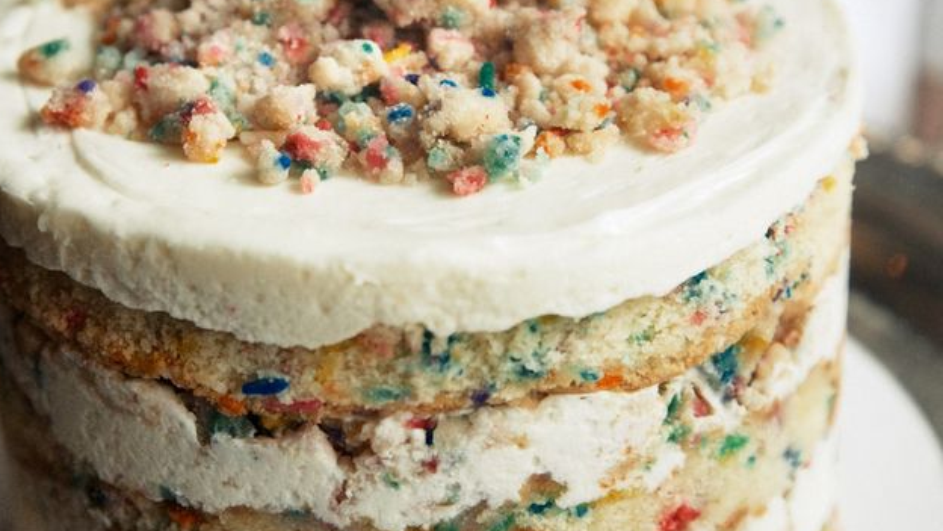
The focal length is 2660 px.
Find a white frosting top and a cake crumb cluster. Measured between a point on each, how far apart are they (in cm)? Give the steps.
White frosting top: pixel (375, 224), depth: about 43.7 cm
Cake crumb cluster: pixel (407, 32), depth: about 47.0 cm
Offset across the image: about 3.4 cm
Depth offset = 47.0 - 43.7 = 3.3 cm
Total distance = sqrt(offset across the image^2 + depth offset^2) = sqrt(3.4^2 + 3.3^2) = 4.7 cm
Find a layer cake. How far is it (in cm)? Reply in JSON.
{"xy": [416, 309], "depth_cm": 43.0}
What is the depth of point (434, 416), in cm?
43.8
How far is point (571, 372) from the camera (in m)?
0.438
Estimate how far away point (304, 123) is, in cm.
45.6
